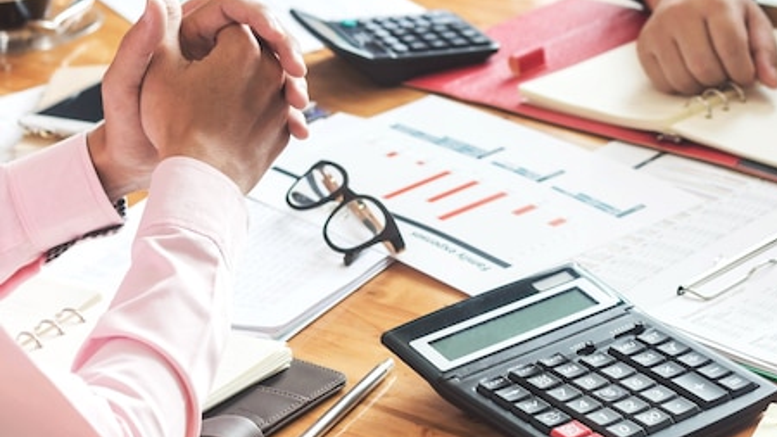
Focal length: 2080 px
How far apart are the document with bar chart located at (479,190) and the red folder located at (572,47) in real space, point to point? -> about 0.25 meters
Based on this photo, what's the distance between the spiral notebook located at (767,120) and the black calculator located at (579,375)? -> about 0.36 meters
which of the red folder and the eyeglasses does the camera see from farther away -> the red folder
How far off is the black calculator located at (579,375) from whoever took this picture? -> about 1.04 meters
